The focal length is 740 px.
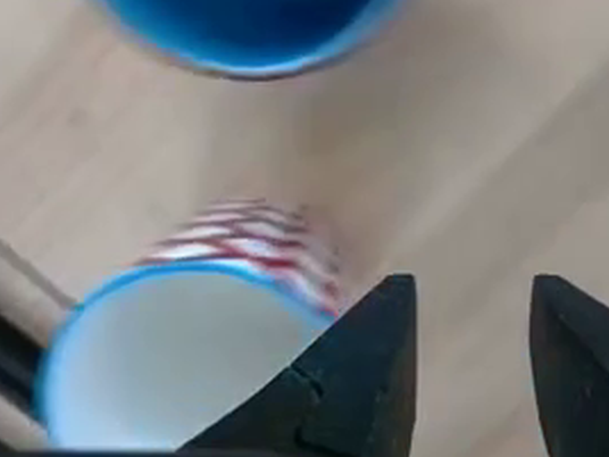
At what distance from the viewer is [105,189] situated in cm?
30.2

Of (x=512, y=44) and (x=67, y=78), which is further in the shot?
(x=67, y=78)

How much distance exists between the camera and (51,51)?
28.8 cm

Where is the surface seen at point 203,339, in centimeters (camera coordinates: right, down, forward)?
(-2.5, 2.8, 19.7)

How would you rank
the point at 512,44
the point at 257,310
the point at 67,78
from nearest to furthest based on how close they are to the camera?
1. the point at 257,310
2. the point at 512,44
3. the point at 67,78

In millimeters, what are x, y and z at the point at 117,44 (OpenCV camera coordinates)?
(-69, -69, 284)

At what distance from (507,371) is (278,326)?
194 mm

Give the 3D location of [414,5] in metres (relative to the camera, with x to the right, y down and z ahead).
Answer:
(0.041, -0.082, 0.265)

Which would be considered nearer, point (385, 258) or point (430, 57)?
point (430, 57)

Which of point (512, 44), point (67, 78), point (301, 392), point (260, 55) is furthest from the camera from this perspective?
point (67, 78)

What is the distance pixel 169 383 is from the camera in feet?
0.664

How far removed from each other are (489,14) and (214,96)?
0.108m

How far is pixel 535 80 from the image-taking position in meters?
0.268

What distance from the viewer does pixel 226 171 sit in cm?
29.3

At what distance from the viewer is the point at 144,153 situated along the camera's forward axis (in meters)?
0.295

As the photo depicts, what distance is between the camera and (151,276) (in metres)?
0.194

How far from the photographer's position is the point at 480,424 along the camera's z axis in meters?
0.361

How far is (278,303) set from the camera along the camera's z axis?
19.3 cm

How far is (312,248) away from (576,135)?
0.454ft

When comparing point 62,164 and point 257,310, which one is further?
point 62,164

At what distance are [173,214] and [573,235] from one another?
0.580ft

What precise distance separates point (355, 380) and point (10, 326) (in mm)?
332

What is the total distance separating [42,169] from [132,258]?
49 mm
